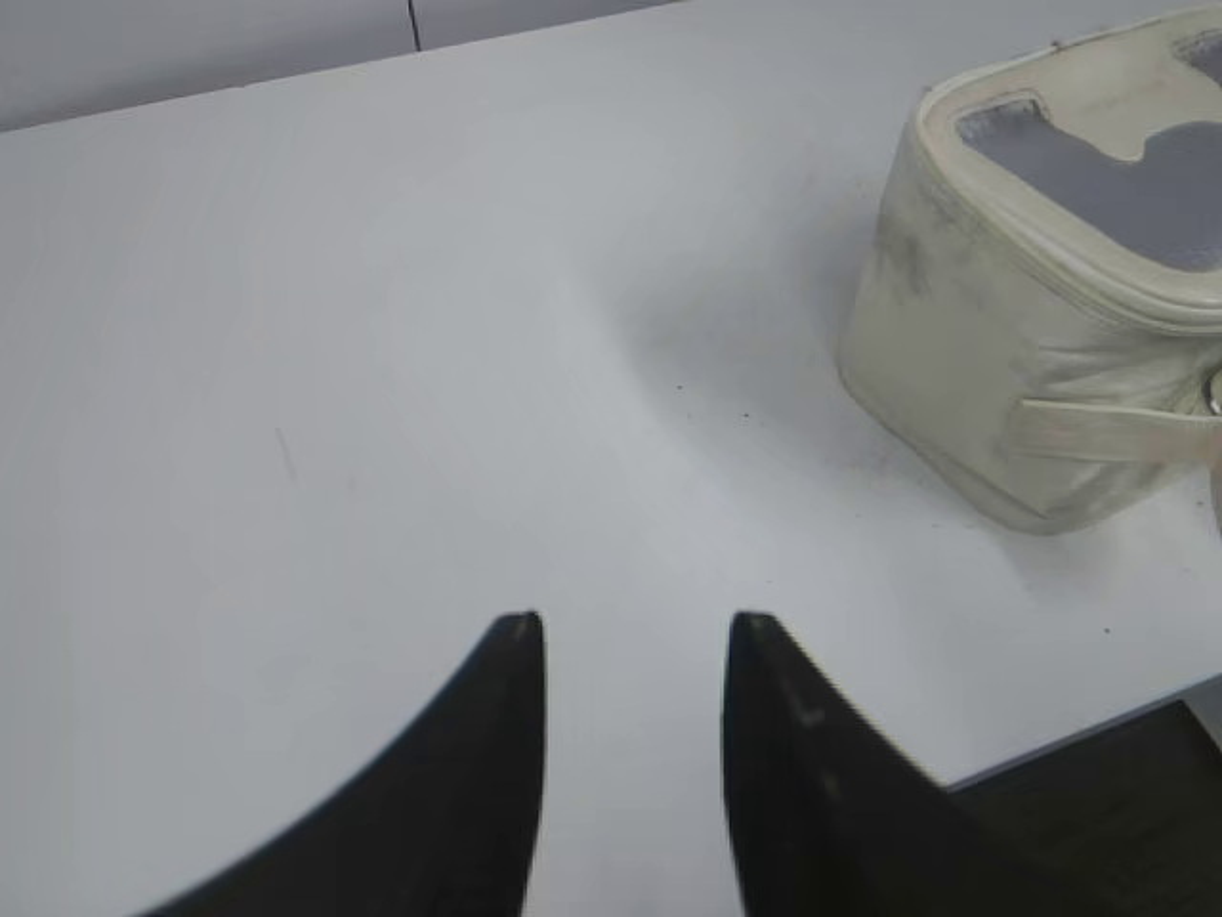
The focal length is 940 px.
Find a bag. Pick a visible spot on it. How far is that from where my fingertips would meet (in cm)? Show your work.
Where the fingertips would meet: pixel (632, 704), depth: about 12.0 cm
Bag: pixel (1033, 339), depth: about 33.6 cm
Forward = object depth - fingertip depth = 33.6 - 12.0 = 21.6 cm
Right of the fingertips: about 14.8 cm
Down from the fingertips: about -6.7 cm
Distance = sqrt(forward^2 + right^2 + down^2) = sqrt(21.6^2 + 14.8^2 + (-6.7)^2) = 27.0 cm
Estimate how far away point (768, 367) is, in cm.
46.9
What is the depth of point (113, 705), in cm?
36.4
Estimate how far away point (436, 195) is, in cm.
55.6
